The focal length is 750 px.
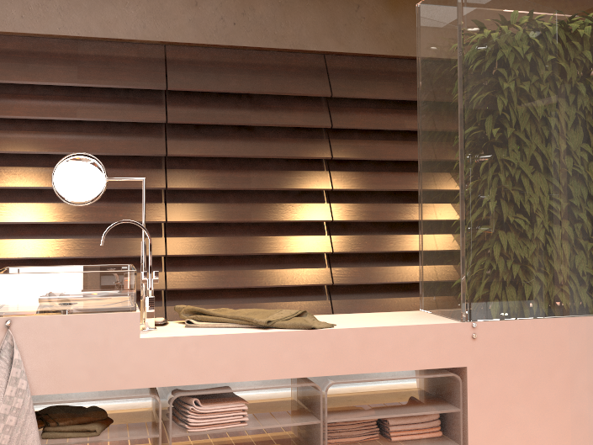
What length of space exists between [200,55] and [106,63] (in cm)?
55

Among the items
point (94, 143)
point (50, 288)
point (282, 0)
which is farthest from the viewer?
point (282, 0)

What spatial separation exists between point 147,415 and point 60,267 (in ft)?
1.89

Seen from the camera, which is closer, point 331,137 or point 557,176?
point 557,176

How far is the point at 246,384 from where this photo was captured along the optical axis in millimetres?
2434

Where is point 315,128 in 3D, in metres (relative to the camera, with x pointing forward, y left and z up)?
(4.56, -0.12, 0.58)

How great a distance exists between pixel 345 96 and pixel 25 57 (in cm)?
184

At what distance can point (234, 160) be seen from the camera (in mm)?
4426

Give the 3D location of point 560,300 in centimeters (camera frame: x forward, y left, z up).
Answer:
(265, -94, -28)

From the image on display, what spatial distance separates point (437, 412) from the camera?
253 centimetres

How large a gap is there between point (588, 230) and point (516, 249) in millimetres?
303

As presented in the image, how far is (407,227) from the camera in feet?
15.4

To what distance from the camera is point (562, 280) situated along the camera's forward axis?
2.65 meters

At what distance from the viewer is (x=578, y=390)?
2668 millimetres

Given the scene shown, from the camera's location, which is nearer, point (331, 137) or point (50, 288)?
point (50, 288)

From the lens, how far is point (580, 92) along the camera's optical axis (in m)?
2.67

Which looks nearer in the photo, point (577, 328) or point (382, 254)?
point (577, 328)

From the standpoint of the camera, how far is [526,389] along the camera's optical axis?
8.58 feet

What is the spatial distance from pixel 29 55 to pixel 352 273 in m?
2.23

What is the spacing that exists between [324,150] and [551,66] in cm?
200

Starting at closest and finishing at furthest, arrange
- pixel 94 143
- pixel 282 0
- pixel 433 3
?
1. pixel 433 3
2. pixel 94 143
3. pixel 282 0

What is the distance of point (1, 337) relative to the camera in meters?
2.19

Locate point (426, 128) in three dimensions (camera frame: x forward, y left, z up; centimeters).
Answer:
(281, -49, 36)
